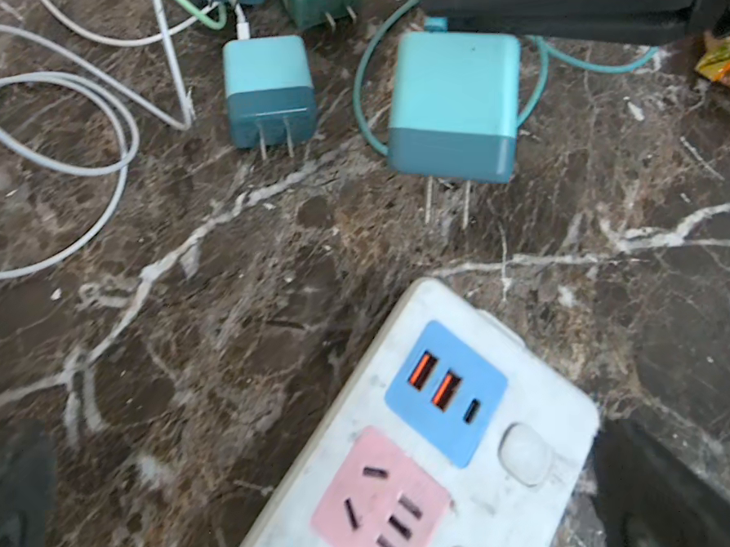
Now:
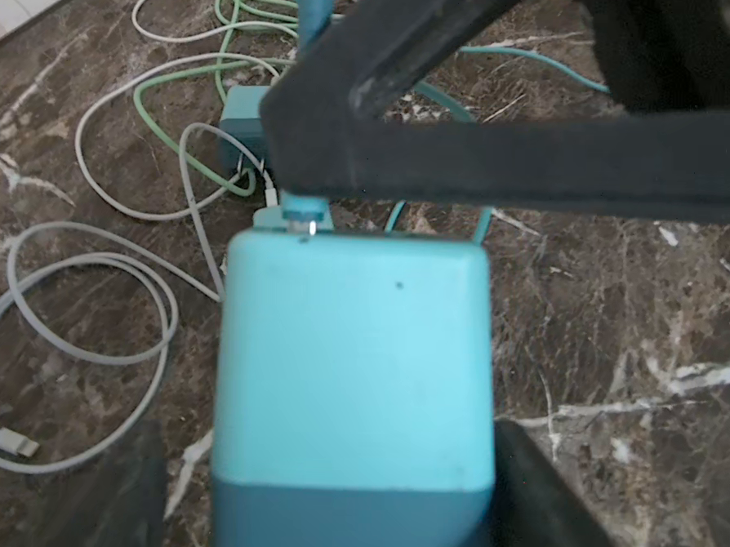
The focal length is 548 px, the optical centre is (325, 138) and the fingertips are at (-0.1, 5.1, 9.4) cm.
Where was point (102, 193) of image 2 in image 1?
[55, 11]
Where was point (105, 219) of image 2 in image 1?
[59, 39]
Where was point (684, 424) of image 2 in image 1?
[626, 278]
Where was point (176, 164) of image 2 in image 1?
out of view
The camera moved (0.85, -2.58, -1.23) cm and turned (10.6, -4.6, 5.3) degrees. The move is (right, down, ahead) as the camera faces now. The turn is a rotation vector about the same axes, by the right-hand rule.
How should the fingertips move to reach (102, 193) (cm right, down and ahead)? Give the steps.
In image 1: (55, 11)
Lens distortion: small, but non-square pixels can throw off triangulation
Depth ≈ 32.5 cm
Right of the camera ≈ -13.3 cm
Down from the camera ≈ 3.0 cm
From the fingertips = (right, down, depth) − fingertips = (-13.3, 3.0, 32.5) − (-0.1, 5.1, 9.4) = (-13.2, -2.1, 23.1) cm
Is that point where the fingertips would close? no
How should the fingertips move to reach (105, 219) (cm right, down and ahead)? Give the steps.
In image 1: (59, 39)
Lens distortion: small, but non-square pixels can throw off triangulation
Depth ≈ 31.6 cm
Right of the camera ≈ -12.7 cm
Down from the camera ≈ 4.3 cm
From the fingertips = (right, down, depth) − fingertips = (-12.7, 4.3, 31.6) − (-0.1, 5.1, 9.4) = (-12.6, -0.8, 22.2) cm
Is that point where the fingertips would close? no
